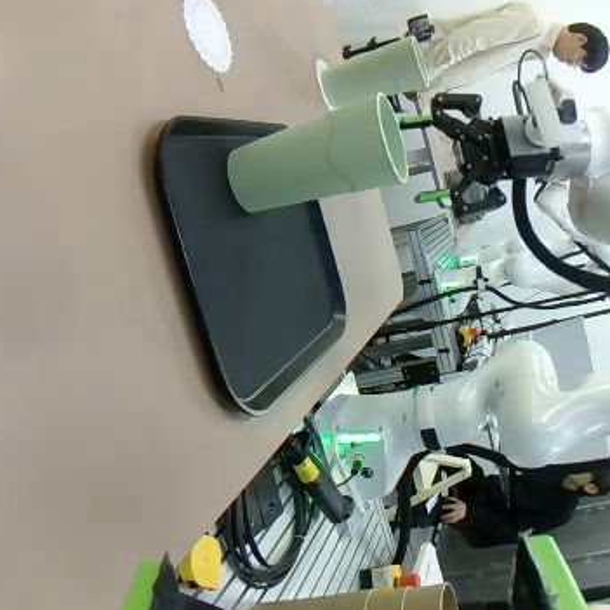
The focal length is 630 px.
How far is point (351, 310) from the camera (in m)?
0.879
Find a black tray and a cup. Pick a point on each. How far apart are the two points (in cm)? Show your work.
Black tray: at (258, 271), depth ≈ 61.1 cm
Cup: at (351, 150), depth ≈ 51.8 cm
Offset across the image ≈ 13.2 cm
Depth offset = 61.1 - 51.8 = 9.3 cm
Straight-line distance = sqrt(offset across the image^2 + depth offset^2) = sqrt(13.2^2 + 9.3^2) = 16.1 cm
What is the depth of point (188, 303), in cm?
47.8
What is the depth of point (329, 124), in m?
0.531
